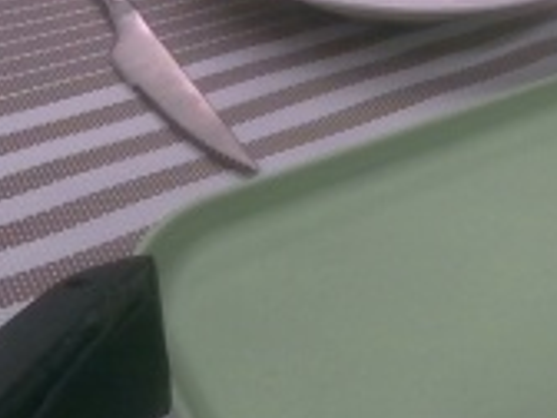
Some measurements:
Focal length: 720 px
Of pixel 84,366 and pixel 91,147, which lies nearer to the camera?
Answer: pixel 84,366
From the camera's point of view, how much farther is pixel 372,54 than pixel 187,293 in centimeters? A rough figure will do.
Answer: 9
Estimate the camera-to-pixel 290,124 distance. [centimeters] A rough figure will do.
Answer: 26
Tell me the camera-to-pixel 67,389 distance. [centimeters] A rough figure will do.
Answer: 7
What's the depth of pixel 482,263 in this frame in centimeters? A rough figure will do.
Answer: 20
